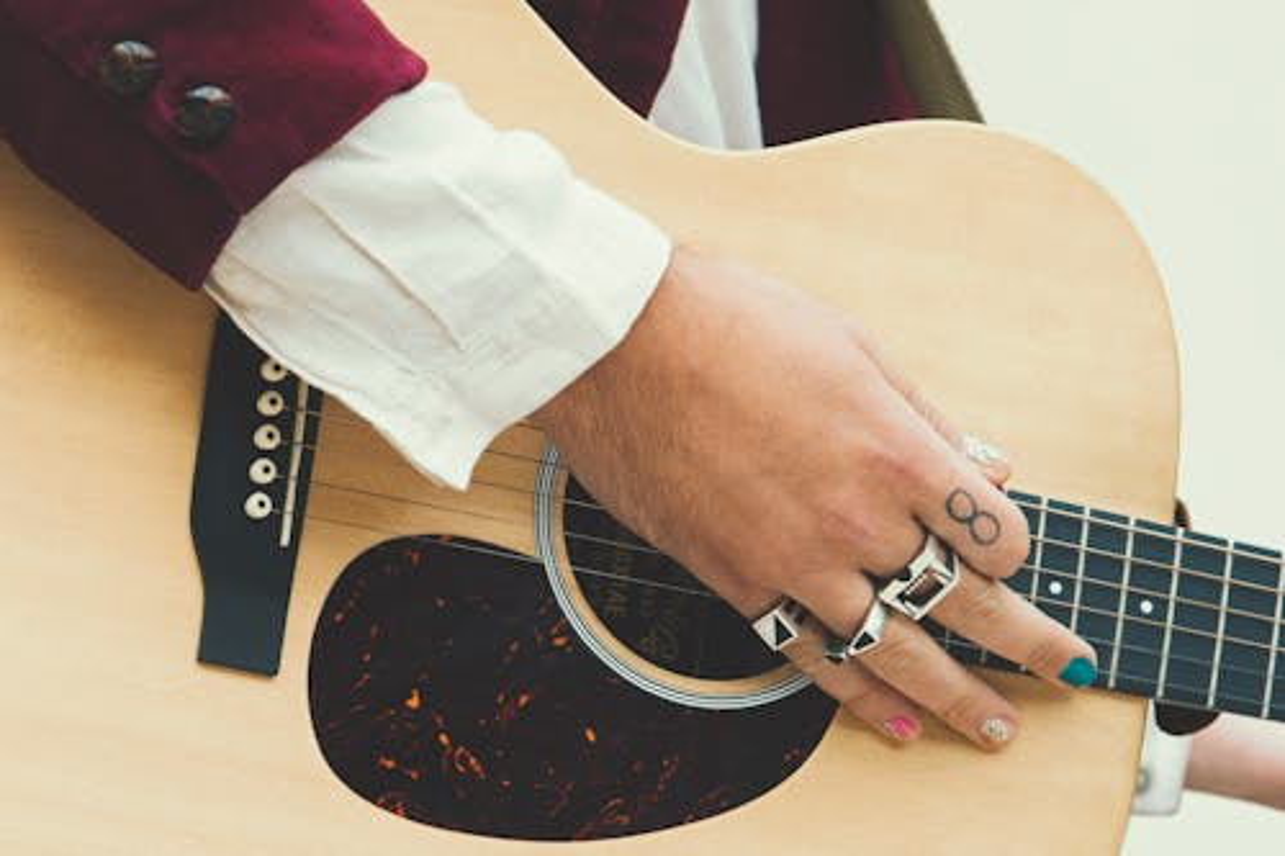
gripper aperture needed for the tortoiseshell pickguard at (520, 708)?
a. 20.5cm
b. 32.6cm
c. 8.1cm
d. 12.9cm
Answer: c
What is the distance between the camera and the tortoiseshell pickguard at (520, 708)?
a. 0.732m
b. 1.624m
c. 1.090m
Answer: a
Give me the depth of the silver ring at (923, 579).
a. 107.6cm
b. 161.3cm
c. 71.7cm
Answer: c
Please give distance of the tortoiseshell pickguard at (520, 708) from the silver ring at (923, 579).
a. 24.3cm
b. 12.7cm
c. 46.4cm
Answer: b
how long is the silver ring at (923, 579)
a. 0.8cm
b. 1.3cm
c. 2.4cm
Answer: c
